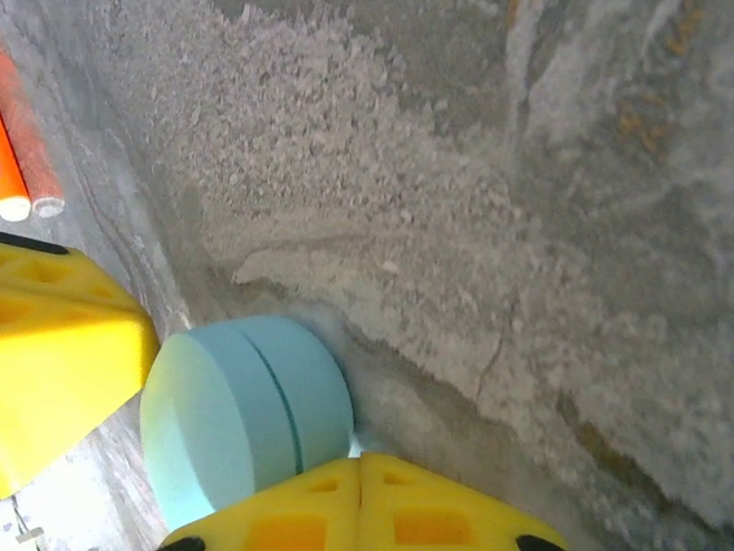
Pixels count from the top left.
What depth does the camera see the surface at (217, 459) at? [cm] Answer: 8.4 cm.
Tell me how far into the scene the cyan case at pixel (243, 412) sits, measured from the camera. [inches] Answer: 3.1 in.
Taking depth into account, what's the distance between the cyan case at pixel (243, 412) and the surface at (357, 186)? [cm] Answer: 4.2 cm.
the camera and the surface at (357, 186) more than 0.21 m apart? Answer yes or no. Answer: No.
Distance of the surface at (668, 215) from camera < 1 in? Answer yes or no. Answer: No.
